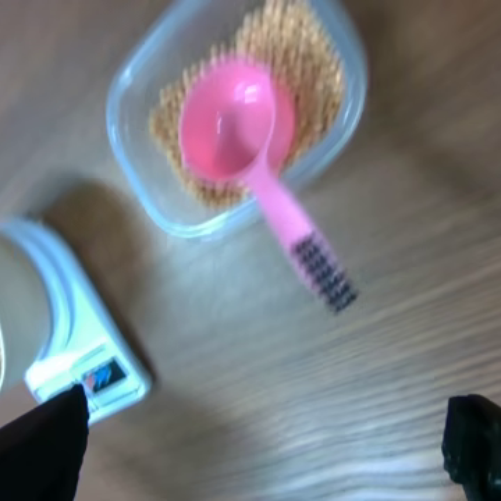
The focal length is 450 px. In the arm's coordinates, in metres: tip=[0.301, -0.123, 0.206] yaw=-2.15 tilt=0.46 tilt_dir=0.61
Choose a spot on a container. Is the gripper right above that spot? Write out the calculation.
Container: pixel (199, 22)
Where the gripper would land: (419, 222)
Error right in the image ≈ -0.124 m
Error up in the image ≈ 0.116 m
Image right, in the arm's axes = (cos(yaw), sin(yaw)) = (cos(-2.15), sin(-2.15)) = (-0.547, -0.837)
Image up, in the arm's axes = (-sin(yaw), cos(yaw)) = (0.837, -0.547)
Move = error right * image right + error up * image up = -0.124 * (-0.547, -0.837) + 0.116 * (0.837, -0.547) = (0.165, 0.040) m
Goal = tip + move = (0.301, -0.123) + (0.165, 0.040) = (0.466, -0.083) m
Length of the move = sqrt(0.165^2 + 0.040^2) = 0.170 m
Lined up (within 0.02 m)? 0.170 >= 0.02, so no
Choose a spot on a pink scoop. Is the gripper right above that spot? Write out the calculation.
Pink scoop: pixel (237, 118)
Where the gripper would land: (419, 222)
Error right in the image ≈ -0.111 m
Error up in the image ≈ 0.064 m
Image right, in the arm's axes = (cos(yaw), sin(yaw)) = (cos(-2.15), sin(-2.15)) = (-0.547, -0.837)
Image up, in the arm's axes = (-sin(yaw), cos(yaw)) = (0.837, -0.547)
Move = error right * image right + error up * image up = -0.111 * (-0.547, -0.837) + 0.064 * (0.837, -0.547) = (0.114, 0.058) m
Goal = tip + move = (0.301, -0.123) + (0.114, 0.058) = (0.415, -0.065) m
Length of the move = sqrt(0.114^2 + 0.058^2) = 0.128 m
Lined up (within 0.02 m)? 0.128 >= 0.02, so no
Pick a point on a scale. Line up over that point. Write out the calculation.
Scale: pixel (88, 356)
Where the gripper would land: (419, 222)
Error right in the image ≈ -0.293 m
Error up in the image ≈ -0.156 m
Image right, in the arm's axes = (cos(yaw), sin(yaw)) = (cos(-2.15), sin(-2.15)) = (-0.547, -0.837)
Image up, in the arm's axes = (-sin(yaw), cos(yaw)) = (0.837, -0.547)
Move = error right * image right + error up * image up = -0.293 * (-0.547, -0.837) + (-0.156) * (0.837, -0.547) = (0.030, 0.331) m
Goal = tip + move = (0.301, -0.123) + (0.030, 0.331) = (0.331, 0.208) m
Length of the move = sqrt(0.030^2 + 0.331^2) = 0.332 m
Already lined up (within 0.02 m)? 0.332 >= 0.02, so no
